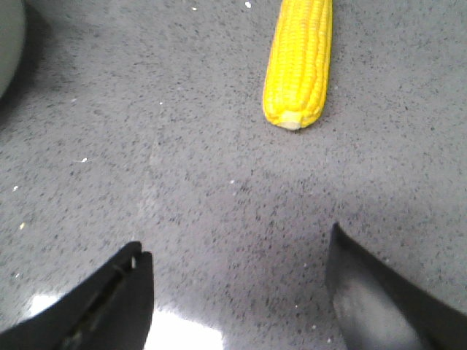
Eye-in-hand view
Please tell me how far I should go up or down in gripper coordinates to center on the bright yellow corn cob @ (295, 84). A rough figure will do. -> up: 3 centimeters
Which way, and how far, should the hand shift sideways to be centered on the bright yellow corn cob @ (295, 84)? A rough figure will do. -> right: 5 centimeters
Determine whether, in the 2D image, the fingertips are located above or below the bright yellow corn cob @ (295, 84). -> below
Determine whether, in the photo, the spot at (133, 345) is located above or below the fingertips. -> below
